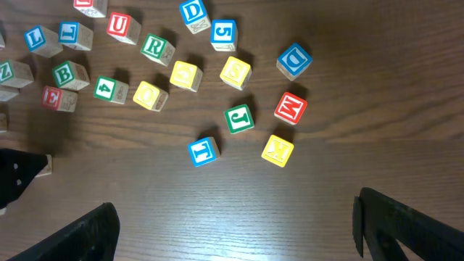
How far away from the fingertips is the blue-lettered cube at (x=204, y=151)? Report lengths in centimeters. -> It measures 20.4 cm.
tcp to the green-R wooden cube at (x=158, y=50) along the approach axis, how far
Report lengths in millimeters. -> Around 251 mm forward.
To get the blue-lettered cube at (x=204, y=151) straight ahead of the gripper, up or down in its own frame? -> It's down in the gripper's frame.
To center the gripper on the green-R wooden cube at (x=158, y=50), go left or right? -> From what I can see, left.
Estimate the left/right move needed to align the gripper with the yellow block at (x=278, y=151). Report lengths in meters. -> Should be 0.057 m right.
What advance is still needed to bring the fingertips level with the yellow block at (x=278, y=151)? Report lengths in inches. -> About 6.9 in, forward only.
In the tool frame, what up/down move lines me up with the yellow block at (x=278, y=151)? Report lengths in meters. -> It's 0.070 m down.
